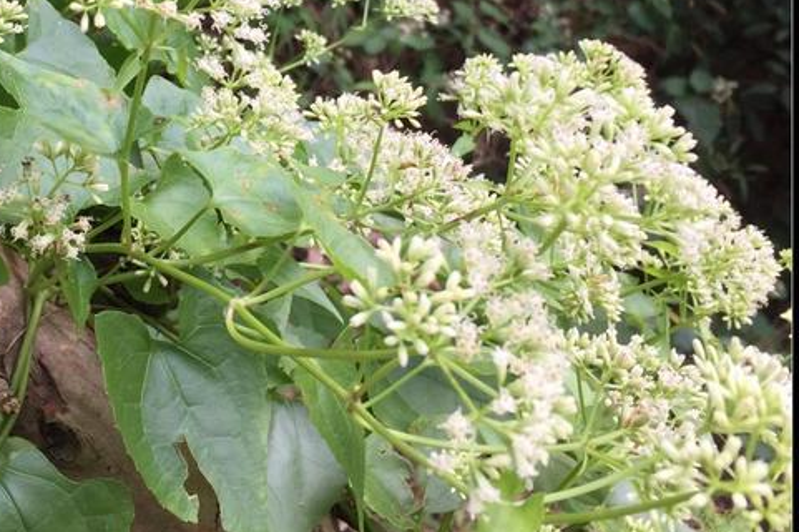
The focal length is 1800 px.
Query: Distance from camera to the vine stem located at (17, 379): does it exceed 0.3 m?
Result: Yes.
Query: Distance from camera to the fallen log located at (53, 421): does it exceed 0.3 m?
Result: Yes.
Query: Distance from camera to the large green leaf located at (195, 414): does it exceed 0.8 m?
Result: No.
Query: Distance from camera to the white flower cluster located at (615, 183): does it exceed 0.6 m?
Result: No.
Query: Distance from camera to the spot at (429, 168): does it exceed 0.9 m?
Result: No.
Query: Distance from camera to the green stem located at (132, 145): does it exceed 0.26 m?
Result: Yes.
